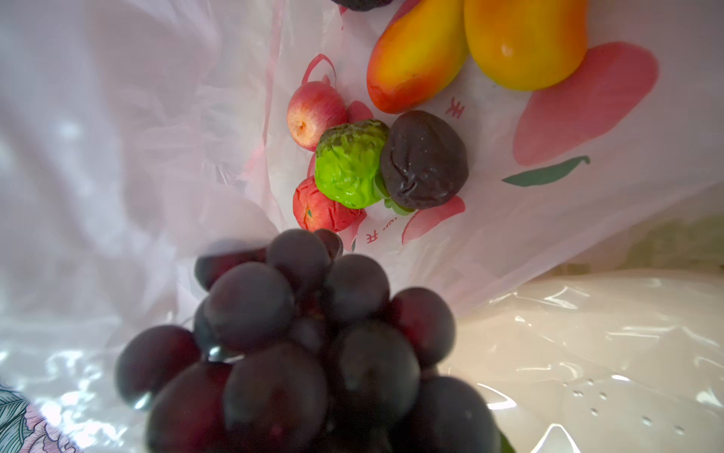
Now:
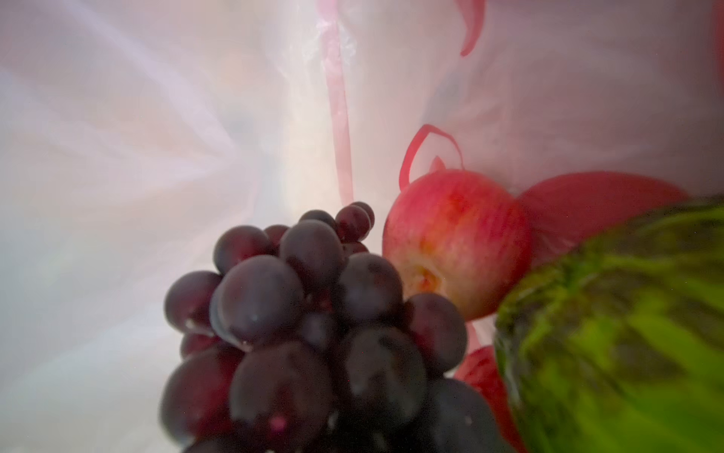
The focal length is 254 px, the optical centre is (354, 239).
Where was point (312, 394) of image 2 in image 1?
on the gripper
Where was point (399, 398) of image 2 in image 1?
on the gripper
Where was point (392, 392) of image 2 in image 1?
on the gripper
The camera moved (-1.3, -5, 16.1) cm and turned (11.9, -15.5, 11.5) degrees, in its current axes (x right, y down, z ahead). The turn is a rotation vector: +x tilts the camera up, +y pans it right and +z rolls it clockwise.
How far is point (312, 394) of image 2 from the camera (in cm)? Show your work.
In image 1: it moves with the camera, so can't triangulate
Depth ≈ 5.7 cm
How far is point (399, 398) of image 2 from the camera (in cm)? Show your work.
In image 1: it moves with the camera, so can't triangulate
Depth ≈ 5.9 cm
